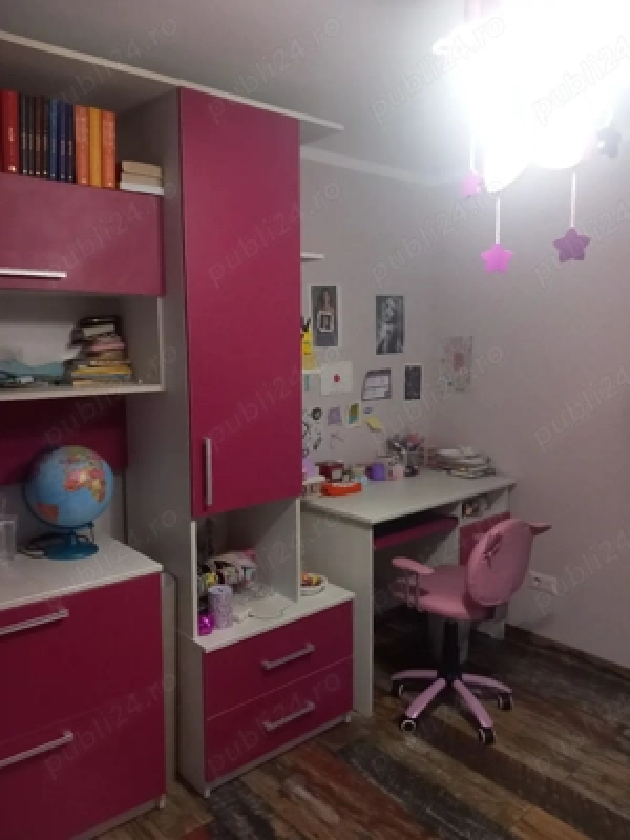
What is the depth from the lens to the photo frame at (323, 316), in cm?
296.6
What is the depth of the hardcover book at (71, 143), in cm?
187.5
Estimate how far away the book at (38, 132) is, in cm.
181.9
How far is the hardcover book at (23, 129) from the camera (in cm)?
179.5
